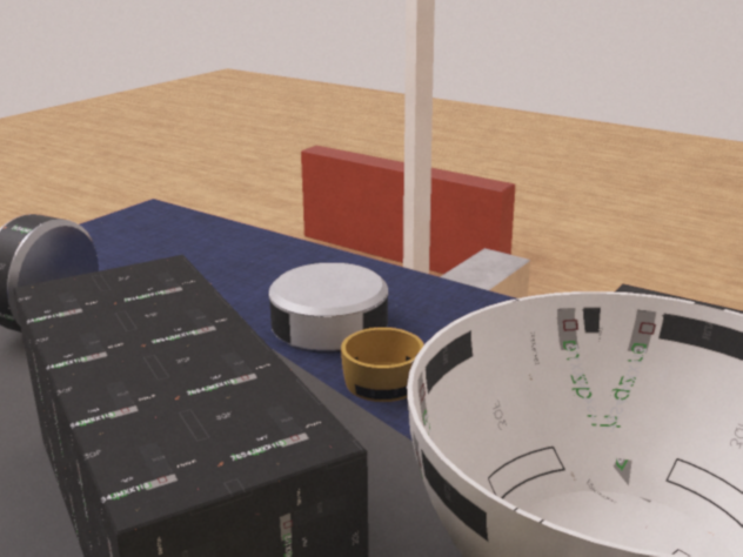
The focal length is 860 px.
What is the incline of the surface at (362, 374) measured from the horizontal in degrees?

88 deg

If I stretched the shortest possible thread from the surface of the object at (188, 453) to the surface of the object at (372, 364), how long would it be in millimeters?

85 mm

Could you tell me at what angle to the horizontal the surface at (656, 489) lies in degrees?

49 deg

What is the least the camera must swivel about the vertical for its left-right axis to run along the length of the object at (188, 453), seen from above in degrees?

61 deg

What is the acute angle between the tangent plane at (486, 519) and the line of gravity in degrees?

5 deg

